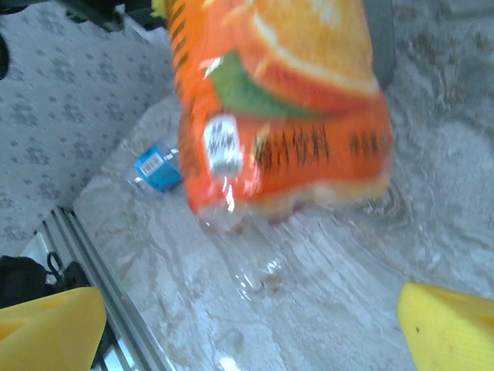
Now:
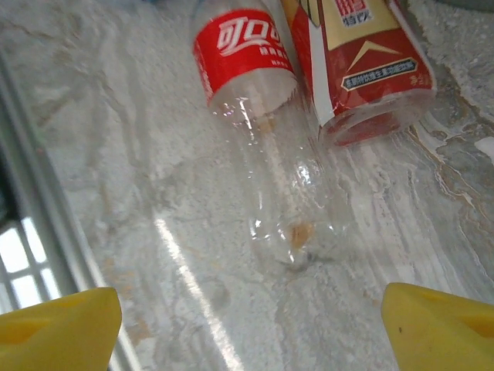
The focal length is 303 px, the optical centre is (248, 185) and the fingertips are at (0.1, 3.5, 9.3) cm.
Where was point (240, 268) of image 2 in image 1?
[245, 316]
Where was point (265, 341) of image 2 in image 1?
[271, 357]
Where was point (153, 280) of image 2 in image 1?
[198, 346]
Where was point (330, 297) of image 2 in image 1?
[299, 312]
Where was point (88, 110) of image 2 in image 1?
[146, 259]
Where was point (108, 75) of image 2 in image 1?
[154, 237]
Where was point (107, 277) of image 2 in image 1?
[171, 357]
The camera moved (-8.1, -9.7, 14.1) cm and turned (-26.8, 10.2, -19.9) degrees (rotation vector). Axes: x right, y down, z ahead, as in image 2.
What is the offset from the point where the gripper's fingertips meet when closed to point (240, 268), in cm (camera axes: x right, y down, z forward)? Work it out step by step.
Match in image 1: (245, 316)
Lens distortion: small
Corrected for the turn = (245, 316) rotated by (26.8, -10.2, 19.9) degrees = (174, 153)
Shift in y = 153 - 268 = -115 px
Pixels from centre = 153 - 185 = -32 px
Depth = (focal length × move down - pixels from centre × move ahead) / shift = (303 × (-9.7) - (-32) × 14.1) / (-115) = (-2939.1 - (-451.2)) / (-115) = -2487.9 / (-115) = 21.6 cm
Right of the camera = (x - centre x) × depth / focal length = (240 - 248) × 21.6 / 303 = -0.6 cm
Down from the camera = (y - centre y) × depth / focal length = (268 - 185) × 21.6 / 303 = 5.9 cm
Offset = (right, down, depth) - fingertips = (-0.6, 5.9, 21.6) - (0.1, 3.5, 9.3) = (-0.7, 2.4, 12.3) cm
Would the fingertips close on that exact spot? no
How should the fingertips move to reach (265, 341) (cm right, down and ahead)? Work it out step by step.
Match in image 1: (271, 357)
Lens distortion: small
Corrected for the turn = (271, 357) rotated by (26.8, -10.2, 19.9) degrees = (187, 192)
Shift in y = 192 - 341 = -149 px
Pixels from centre = 192 - 185 = 7 px
Depth = (focal length × move down - pixels from centre × move ahead) / shift = (303 × (-9.7) - 7 × 14.1) / (-149) = (-2939.1 - 98.7) / (-149) = -3037.8 / (-149) = 20.4 cm
Right of the camera = (x - centre x) × depth / focal length = (265 - 248) × 20.4 / 303 = 1.1 cm
Down from the camera = (y - centre y) × depth / focal length = (341 - 185) × 20.4 / 303 = 10.5 cm
Offset = (right, down, depth) - fingertips = (1.1, 10.5, 20.4) - (0.1, 3.5, 9.3) = (1.0, 7.0, 11.1) cm
Would the fingertips close on that exact spot? no
